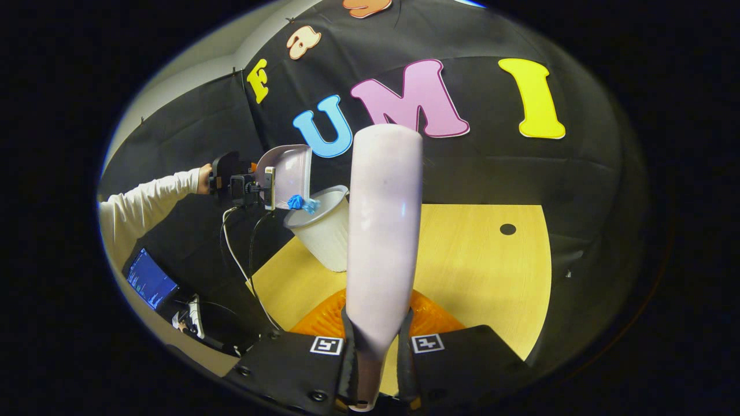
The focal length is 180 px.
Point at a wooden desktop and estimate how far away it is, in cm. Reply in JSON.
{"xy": [480, 271], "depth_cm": 35.9}
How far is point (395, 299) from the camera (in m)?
0.085
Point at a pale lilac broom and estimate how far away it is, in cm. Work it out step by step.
Position in the image: (381, 231)
Endpoints: (347, 266), (415, 269)
Size in the image = √((415 - 347)² + (269 - 266)²) = 68 px
True size ≈ 3.4 cm
Depth = focal length × true size / size in the image = 180 × 3.4 / 68 = 9.0 cm
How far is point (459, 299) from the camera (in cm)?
32.2
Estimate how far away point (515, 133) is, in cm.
37.2
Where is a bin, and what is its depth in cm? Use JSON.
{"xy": [324, 231], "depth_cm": 42.8}
